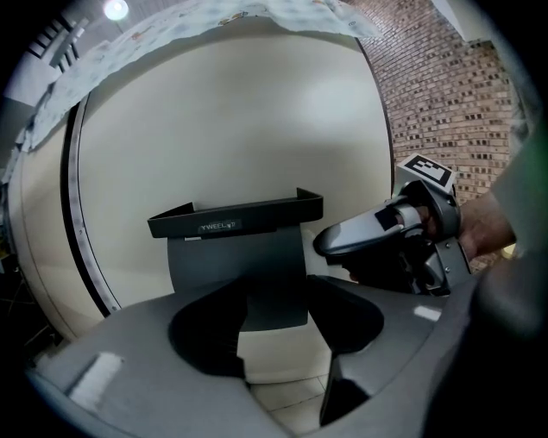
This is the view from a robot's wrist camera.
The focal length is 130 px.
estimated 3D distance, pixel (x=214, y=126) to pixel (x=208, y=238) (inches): 7.2
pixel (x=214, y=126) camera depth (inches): 6.8
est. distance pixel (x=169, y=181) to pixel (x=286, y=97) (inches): 9.7
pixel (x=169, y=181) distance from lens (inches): 7.3
